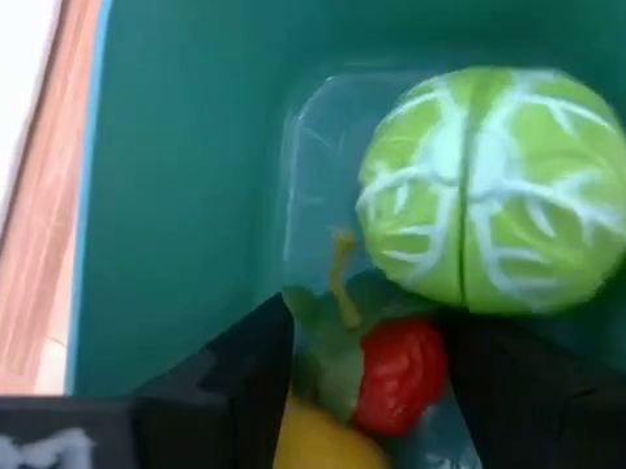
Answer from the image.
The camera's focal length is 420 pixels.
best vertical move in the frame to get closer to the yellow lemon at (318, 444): down
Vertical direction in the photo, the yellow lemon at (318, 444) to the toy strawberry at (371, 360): up.
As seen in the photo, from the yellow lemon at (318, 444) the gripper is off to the right.
